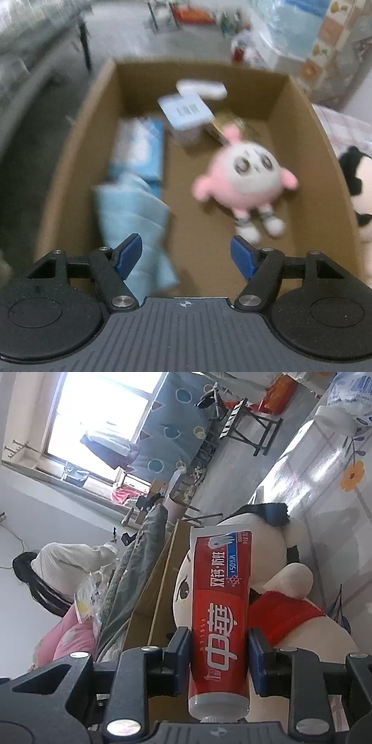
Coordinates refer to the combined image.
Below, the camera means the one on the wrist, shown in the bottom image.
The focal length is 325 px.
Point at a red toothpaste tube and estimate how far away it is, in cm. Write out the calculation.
Location: (221, 607)
Edge pixels: (192, 623), (247, 624)
Span in pixels = √((247 - 192)² + (624 - 623)²) = 55 px
True span ≈ 2.1 cm
Depth = focal length × true span / span in pixels = 325 × 2.1 / 55 = 12.4 cm
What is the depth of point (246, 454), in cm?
247.8
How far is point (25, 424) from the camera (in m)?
3.38
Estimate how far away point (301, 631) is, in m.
0.20
